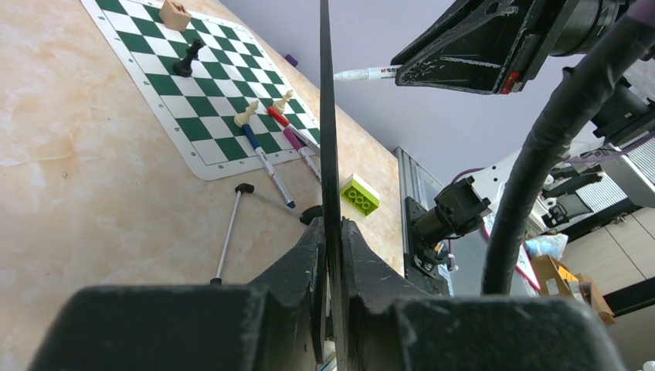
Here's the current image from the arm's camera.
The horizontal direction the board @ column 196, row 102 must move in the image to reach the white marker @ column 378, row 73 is right.
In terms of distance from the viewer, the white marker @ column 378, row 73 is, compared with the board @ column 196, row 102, closer.
